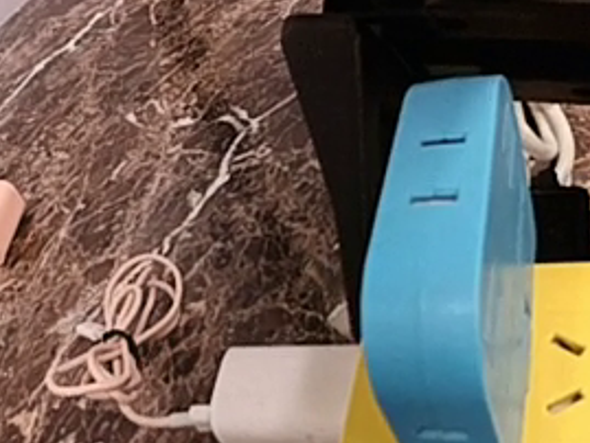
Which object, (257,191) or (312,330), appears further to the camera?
(257,191)

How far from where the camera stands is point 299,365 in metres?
0.19

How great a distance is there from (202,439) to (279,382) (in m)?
0.10

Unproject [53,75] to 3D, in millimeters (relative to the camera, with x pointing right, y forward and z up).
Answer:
(-185, 554, 114)

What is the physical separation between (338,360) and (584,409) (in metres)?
0.07

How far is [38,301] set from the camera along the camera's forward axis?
1.182ft

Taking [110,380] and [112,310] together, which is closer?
[110,380]

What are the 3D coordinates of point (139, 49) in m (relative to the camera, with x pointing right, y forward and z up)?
(-0.113, 0.531, 0.125)

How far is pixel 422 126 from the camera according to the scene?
0.12 m

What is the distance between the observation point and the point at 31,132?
0.49 m

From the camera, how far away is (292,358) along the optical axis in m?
0.19

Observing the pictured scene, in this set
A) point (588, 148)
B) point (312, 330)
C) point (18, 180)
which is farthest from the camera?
point (18, 180)

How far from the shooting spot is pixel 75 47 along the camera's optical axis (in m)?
0.58

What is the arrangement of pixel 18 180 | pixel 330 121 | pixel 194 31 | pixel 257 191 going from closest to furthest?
pixel 330 121 → pixel 257 191 → pixel 18 180 → pixel 194 31

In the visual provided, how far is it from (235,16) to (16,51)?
22.6 cm

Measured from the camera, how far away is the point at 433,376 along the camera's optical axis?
101 mm

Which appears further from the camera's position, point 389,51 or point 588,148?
point 588,148

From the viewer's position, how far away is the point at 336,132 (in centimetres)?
17.3

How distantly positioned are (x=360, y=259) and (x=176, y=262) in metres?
0.18

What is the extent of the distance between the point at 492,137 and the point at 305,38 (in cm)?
6.7

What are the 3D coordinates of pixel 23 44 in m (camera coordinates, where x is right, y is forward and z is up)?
(-0.241, 0.629, 0.159)

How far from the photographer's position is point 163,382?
29.7 cm

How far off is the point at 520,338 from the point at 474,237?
0.04 meters
